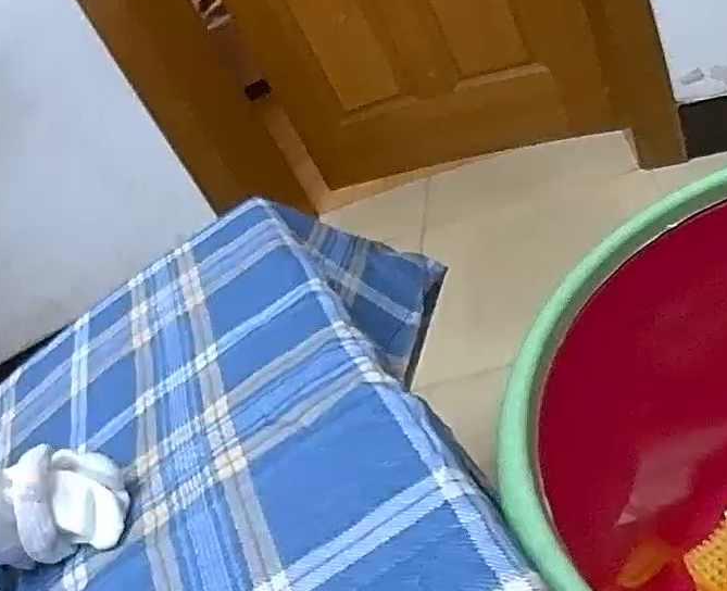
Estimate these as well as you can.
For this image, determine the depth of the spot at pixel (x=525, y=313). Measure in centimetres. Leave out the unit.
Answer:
110
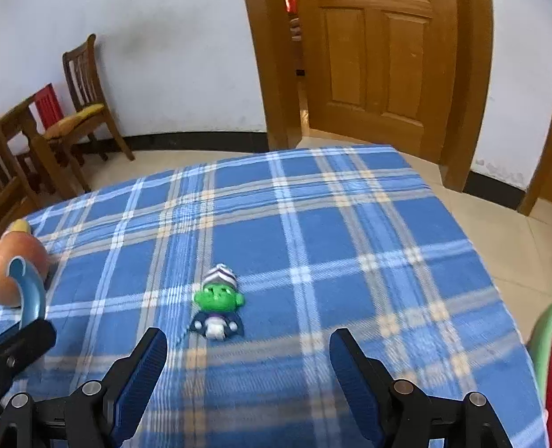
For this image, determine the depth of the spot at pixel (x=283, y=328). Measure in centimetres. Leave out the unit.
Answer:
15
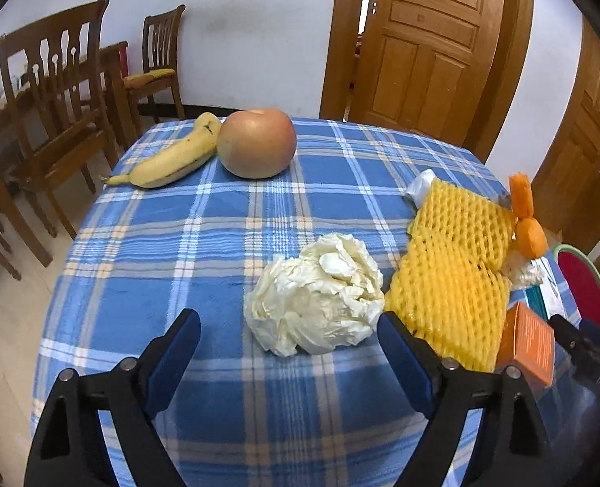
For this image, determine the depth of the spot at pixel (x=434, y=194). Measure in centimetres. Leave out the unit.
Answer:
18
